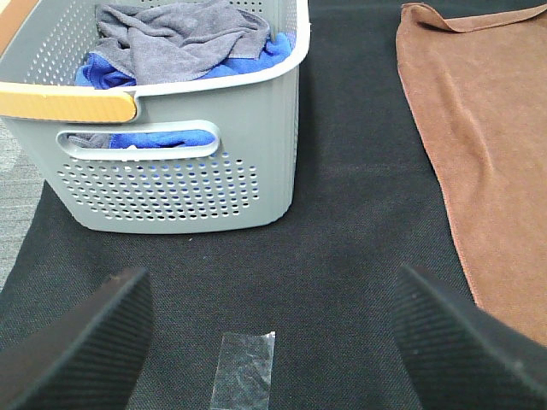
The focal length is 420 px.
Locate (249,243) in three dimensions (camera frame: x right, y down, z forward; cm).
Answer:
(-2.2, 5.7, 42.1)

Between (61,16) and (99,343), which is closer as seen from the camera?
(99,343)

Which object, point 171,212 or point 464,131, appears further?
point 464,131

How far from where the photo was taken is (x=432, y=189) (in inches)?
17.87

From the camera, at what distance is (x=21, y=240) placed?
43.9 centimetres

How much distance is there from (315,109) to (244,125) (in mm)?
255

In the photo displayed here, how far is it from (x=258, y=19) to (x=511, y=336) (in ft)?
1.909

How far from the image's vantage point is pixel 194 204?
1.261 ft

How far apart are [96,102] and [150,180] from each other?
91mm

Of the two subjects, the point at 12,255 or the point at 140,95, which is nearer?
the point at 140,95

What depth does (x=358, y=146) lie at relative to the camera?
0.502m

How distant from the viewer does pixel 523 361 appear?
2.85 inches

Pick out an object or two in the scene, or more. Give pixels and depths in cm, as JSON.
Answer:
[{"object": "towel", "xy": [483, 145], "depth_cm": 48.3}]

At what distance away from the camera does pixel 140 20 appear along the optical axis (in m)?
0.571

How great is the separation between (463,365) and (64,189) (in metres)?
0.366

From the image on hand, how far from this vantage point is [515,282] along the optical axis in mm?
380

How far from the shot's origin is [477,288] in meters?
0.378

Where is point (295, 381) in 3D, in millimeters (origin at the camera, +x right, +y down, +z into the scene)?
(18, 154, 335)
